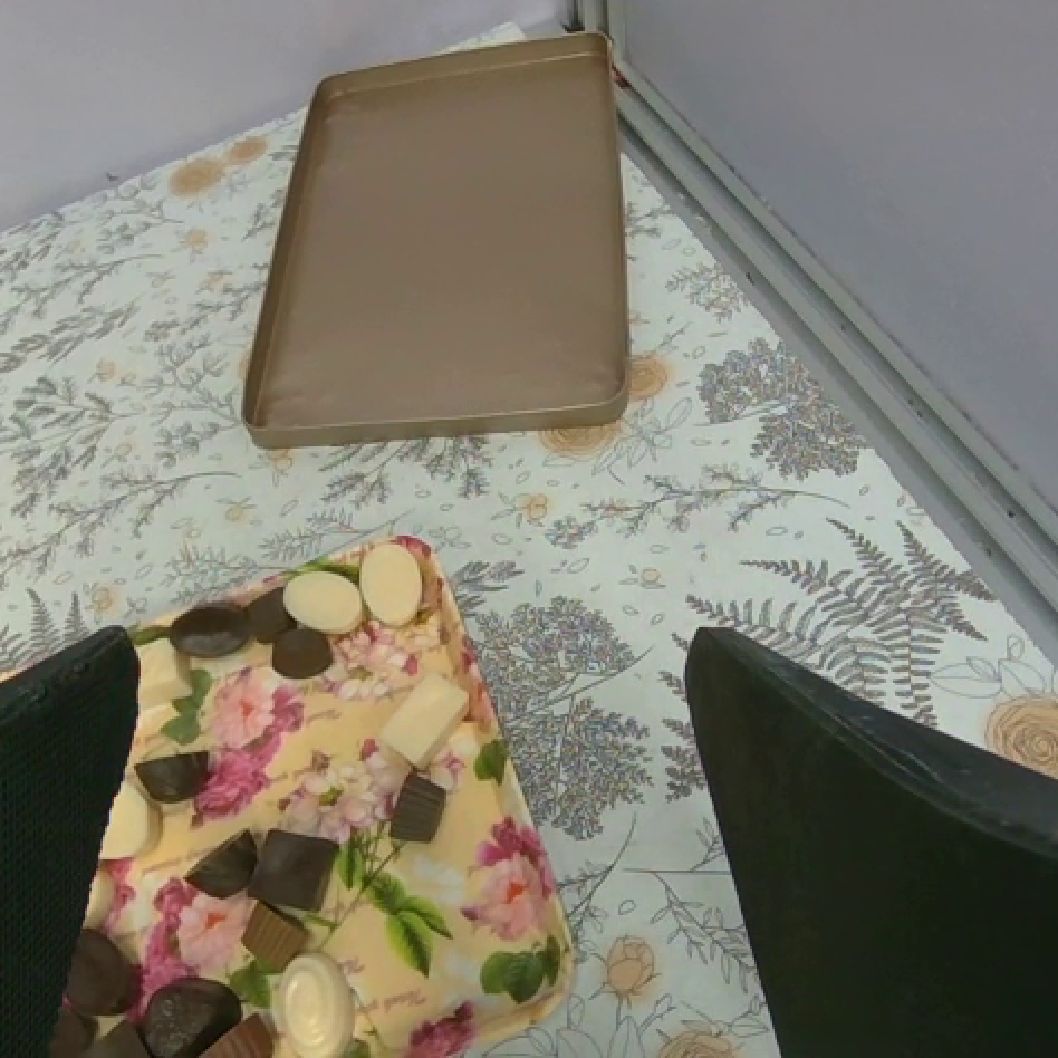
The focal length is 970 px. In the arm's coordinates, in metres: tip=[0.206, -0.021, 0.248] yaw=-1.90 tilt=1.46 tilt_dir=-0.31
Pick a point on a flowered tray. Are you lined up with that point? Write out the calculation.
Flowered tray: at (440, 925)
Spot straight below the gripper: (557, 941)
Gap right in the image ≈ -0.043 m
Gap up in the image ≈ 0.009 m
Image right, in the arm's axes = (cos(yaw), sin(yaw)) = (cos(-1.90), sin(-1.90)) = (-0.323, -0.946)
Image up, in the arm's axes = (-sin(yaw), cos(yaw)) = (0.946, -0.323)
Move = gap right * image right + gap up * image up = -0.043 * (-0.323, -0.946) + 0.009 * (0.946, -0.323) = (0.022, 0.038) m
Goal = tip + move = (0.206, -0.021) + (0.022, 0.038) = (0.228, 0.017) m
Distance to move = sqrt(0.022^2 + 0.038^2) = 0.044 m
Lined up (within 0.02 m)? 0.044 >= 0.02, so no
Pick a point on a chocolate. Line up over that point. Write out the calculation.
Chocolate: at (295, 855)
Spot straight below the gripper: (557, 941)
Gap right in the image ≈ -0.097 m
Gap up in the image ≈ 0.033 m
Image right, in the arm's axes = (cos(yaw), sin(yaw)) = (cos(-1.90), sin(-1.90)) = (-0.323, -0.946)
Image up, in the arm's axes = (-sin(yaw), cos(yaw)) = (0.946, -0.323)
Move = gap right * image right + gap up * image up = -0.097 * (-0.323, -0.946) + 0.033 * (0.946, -0.323) = (0.063, 0.081) m
Goal = tip + move = (0.206, -0.021) + (0.063, 0.081) = (0.269, 0.060) m
Distance to move = sqrt(0.063^2 + 0.081^2) = 0.103 m
Lined up before the move (within 0.02 m)? 0.103 >= 0.02, so no
